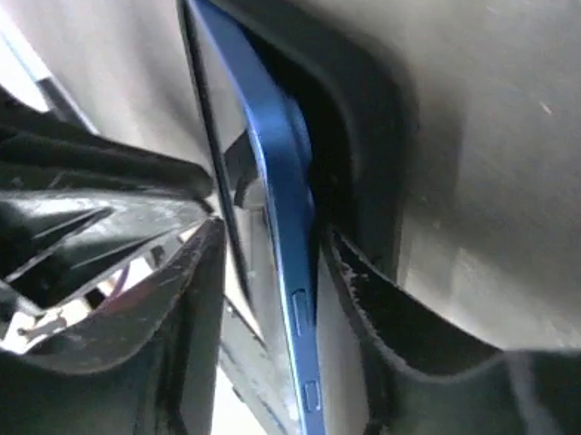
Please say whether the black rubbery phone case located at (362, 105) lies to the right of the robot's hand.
Yes
